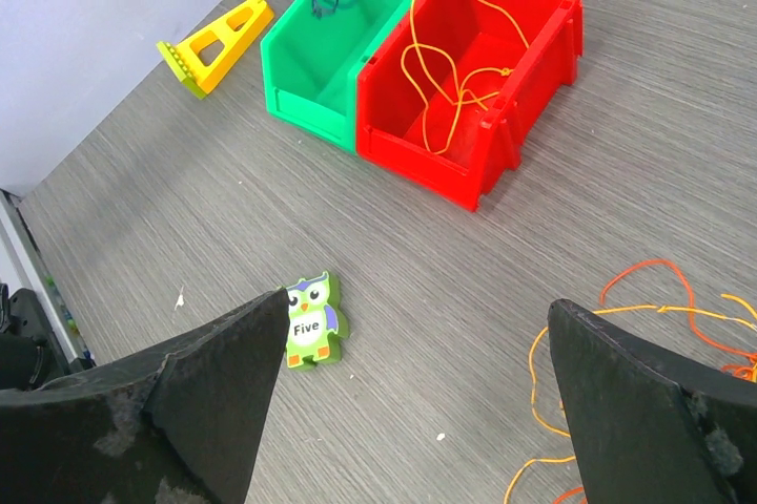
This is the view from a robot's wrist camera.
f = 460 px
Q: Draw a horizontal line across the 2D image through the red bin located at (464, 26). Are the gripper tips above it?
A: No.
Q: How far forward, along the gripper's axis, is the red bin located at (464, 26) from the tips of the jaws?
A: That'd be 32.8 cm.
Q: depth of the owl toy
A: Around 34.4 cm.
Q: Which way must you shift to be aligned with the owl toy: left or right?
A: The answer is left.
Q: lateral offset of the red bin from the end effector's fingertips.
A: Close to 3.6 cm to the right.
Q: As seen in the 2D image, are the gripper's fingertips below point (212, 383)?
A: No.
